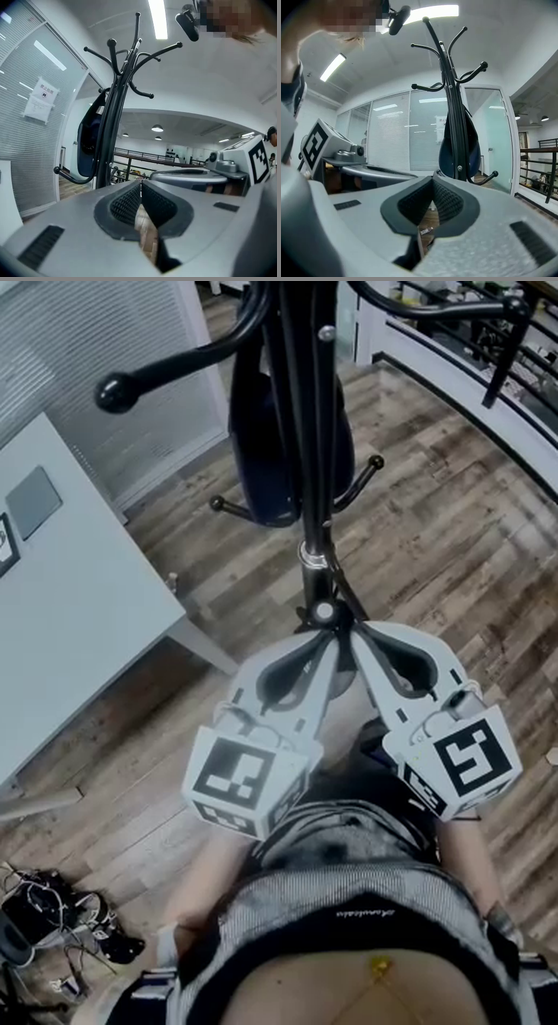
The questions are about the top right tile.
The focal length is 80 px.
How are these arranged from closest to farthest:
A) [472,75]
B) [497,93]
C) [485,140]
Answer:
[472,75], [497,93], [485,140]

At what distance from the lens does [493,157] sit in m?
1.583

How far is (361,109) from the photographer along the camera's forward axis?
2.186 metres

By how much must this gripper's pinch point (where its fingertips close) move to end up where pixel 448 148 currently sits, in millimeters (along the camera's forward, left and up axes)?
(168, -92, 12)

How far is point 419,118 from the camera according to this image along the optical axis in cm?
151.3

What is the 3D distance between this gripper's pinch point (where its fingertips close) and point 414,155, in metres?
1.393

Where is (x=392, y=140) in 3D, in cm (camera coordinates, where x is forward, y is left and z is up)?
(163.6, 54.0, -2.8)

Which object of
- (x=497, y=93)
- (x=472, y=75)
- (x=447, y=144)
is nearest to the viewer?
(x=472, y=75)

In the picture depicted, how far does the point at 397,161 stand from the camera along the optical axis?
61.43 inches

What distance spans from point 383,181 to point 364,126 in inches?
96.76

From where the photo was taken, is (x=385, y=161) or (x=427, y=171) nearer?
(x=427, y=171)

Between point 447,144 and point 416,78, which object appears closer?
point 447,144

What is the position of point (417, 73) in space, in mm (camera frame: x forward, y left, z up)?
(1666, 107, 1569)

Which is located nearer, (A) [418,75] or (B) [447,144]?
(B) [447,144]

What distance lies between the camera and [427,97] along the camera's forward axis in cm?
151.5

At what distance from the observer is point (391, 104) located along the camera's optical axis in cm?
175.8

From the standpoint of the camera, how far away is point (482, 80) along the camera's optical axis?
120.5 cm

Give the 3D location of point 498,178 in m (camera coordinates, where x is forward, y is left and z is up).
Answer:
(1.344, -1.901, -1.024)

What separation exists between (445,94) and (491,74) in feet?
4.422

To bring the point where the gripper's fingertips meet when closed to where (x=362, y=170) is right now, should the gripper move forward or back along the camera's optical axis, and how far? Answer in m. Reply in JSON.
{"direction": "back", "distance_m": 0.019}

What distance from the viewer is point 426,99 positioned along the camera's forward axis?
1.513 m

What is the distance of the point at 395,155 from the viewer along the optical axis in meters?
1.580

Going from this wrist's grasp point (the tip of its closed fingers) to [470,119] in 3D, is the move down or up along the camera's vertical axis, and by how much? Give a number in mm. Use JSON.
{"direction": "up", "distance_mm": 116}

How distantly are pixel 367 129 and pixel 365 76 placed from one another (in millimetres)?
2128

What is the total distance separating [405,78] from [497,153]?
2931mm

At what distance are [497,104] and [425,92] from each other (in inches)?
65.77

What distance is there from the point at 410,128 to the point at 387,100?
37.13 inches
